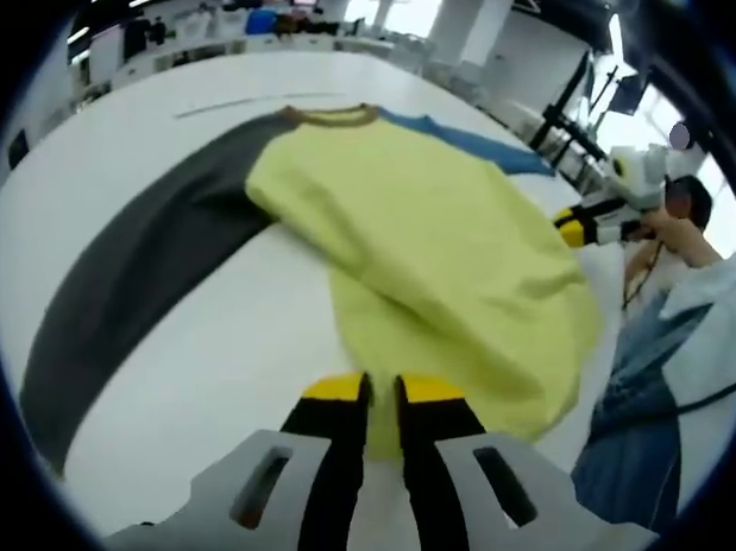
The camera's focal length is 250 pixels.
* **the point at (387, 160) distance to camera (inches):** 9.6
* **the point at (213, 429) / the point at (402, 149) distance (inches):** 12.2
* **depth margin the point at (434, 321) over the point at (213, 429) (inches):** 2.0
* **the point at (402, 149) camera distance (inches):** 10.6
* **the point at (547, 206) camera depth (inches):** 12.4
